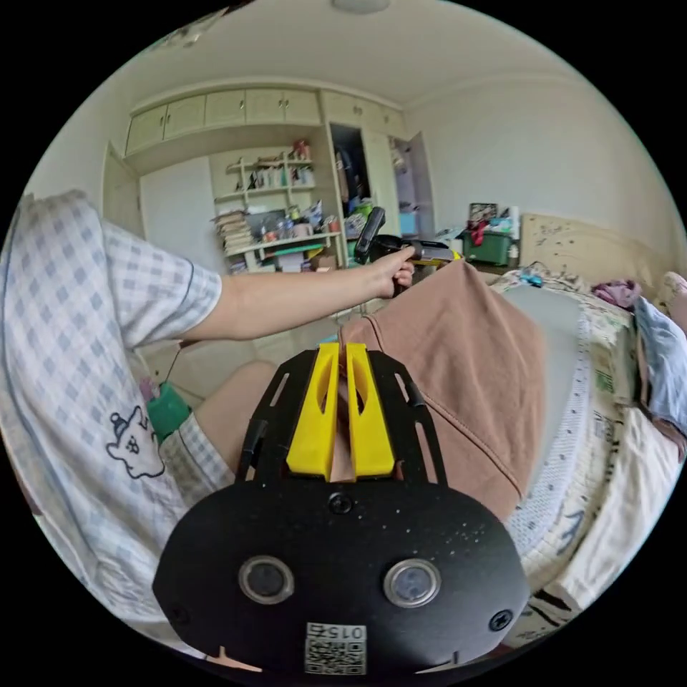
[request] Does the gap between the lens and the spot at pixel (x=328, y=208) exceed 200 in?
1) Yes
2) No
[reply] 2
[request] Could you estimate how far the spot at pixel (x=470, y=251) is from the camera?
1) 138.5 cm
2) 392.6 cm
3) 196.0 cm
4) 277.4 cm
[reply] 3
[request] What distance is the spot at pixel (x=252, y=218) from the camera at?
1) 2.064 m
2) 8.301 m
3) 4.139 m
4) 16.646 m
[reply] 1
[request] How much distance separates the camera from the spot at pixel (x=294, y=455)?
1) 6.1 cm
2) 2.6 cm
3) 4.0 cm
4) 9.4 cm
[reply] 1
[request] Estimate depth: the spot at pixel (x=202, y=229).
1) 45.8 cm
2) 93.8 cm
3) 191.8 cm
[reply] 3
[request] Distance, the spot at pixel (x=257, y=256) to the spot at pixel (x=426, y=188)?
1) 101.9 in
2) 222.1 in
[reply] 1
